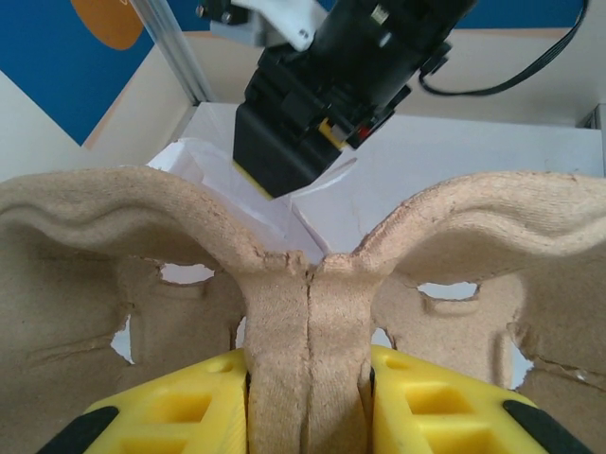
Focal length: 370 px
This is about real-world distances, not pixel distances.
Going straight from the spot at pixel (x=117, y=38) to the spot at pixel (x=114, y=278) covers 637 millimetres.
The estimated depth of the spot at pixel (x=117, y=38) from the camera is 608 millimetres.
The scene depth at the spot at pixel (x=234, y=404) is 65 millimetres.
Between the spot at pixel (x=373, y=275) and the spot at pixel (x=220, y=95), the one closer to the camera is the spot at pixel (x=373, y=275).
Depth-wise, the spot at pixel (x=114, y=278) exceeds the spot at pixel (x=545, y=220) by 38 millimetres.
